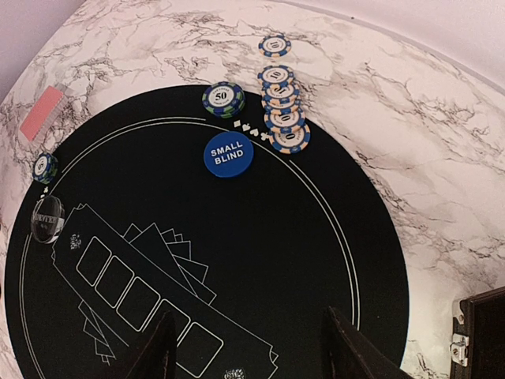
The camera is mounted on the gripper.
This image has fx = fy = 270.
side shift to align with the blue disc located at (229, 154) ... 1.6 cm to the left.
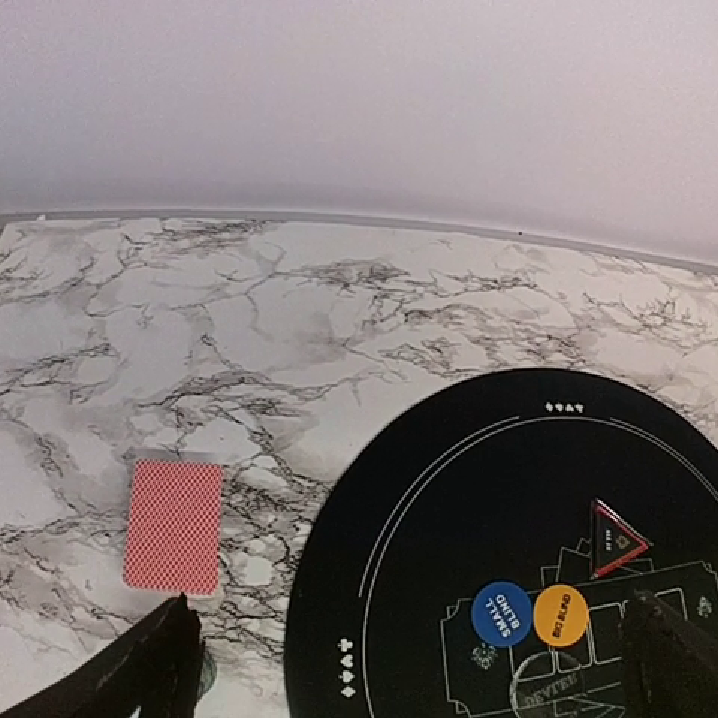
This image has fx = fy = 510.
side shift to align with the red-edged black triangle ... 17.8 cm to the right.
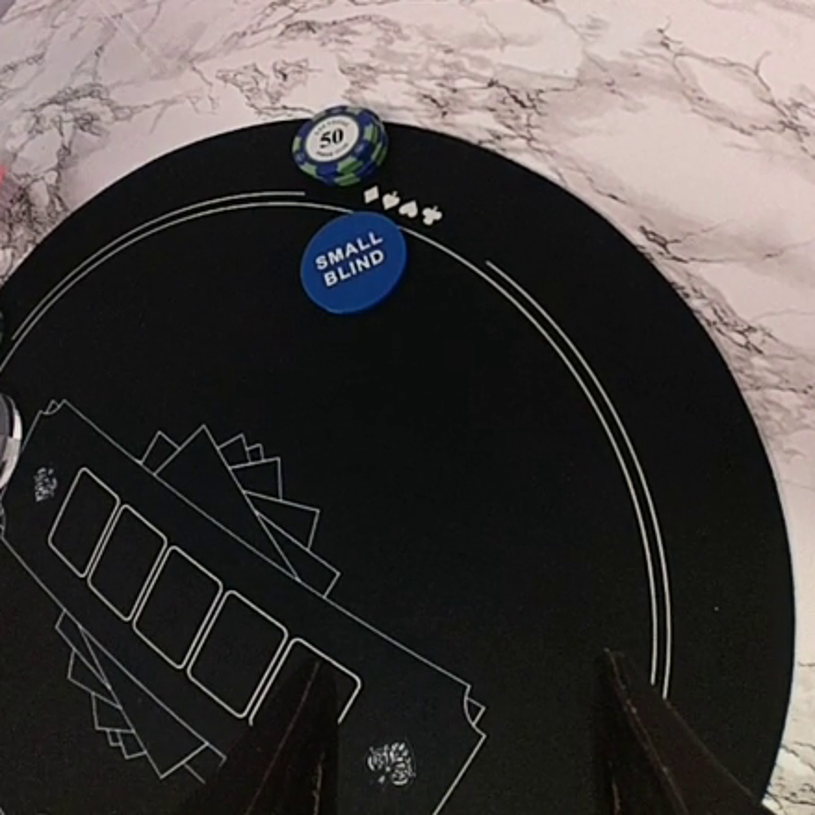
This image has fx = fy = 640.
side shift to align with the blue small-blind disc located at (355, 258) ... 4.4 cm to the left.
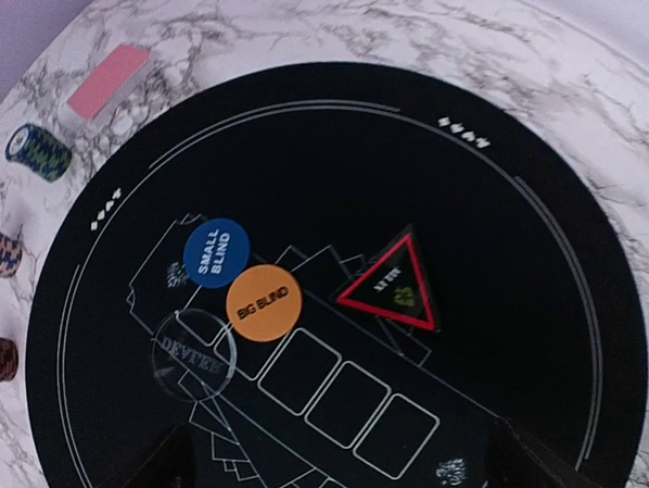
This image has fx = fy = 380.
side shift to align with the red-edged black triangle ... 3.2 cm to the right.
